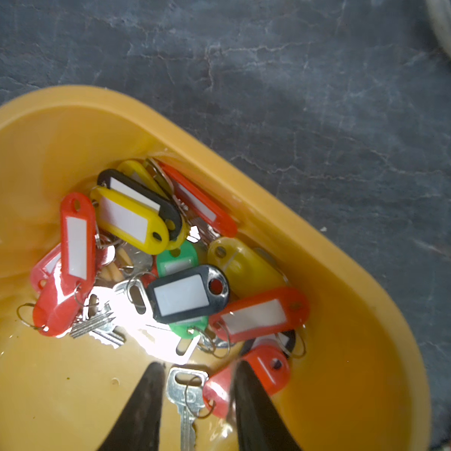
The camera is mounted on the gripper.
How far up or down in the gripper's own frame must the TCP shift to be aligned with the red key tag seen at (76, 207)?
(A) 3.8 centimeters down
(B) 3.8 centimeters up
B
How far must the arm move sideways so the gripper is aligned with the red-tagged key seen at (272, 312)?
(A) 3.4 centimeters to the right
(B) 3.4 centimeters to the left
A
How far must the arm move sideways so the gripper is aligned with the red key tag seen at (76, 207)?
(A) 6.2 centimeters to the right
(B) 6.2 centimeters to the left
B
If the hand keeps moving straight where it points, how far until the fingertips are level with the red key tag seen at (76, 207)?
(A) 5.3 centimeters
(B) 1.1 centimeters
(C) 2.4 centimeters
A
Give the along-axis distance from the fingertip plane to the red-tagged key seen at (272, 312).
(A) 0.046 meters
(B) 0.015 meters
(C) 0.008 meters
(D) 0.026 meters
D
